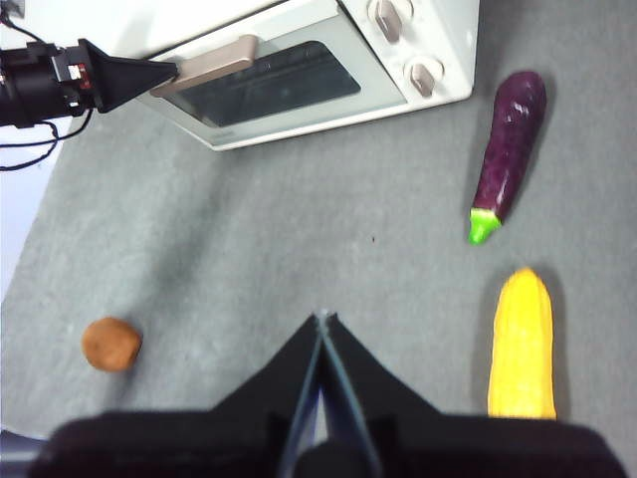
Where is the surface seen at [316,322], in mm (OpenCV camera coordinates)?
(-3, 23, 122)

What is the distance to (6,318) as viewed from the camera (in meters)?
0.819

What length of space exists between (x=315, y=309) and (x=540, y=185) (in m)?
0.250

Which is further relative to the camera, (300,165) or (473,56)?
(300,165)

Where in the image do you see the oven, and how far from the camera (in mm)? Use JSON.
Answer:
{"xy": [300, 69], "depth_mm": 451}

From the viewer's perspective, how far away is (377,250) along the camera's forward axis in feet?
1.523

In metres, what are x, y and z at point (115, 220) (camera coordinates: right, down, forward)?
(-0.347, -0.028, 0.743)

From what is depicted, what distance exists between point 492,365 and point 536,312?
52 millimetres

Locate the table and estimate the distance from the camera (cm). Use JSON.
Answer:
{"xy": [250, 249], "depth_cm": 56.1}

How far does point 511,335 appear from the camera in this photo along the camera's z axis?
332mm

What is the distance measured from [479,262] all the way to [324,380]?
0.322 m

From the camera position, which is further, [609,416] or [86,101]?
[86,101]

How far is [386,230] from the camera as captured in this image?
46.8 cm

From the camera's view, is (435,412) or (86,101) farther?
(86,101)

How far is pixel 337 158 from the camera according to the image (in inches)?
21.26

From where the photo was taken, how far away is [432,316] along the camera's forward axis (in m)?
0.409

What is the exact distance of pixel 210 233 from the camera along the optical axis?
2.002 feet

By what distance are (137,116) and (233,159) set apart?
0.307 meters

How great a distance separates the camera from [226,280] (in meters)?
0.564
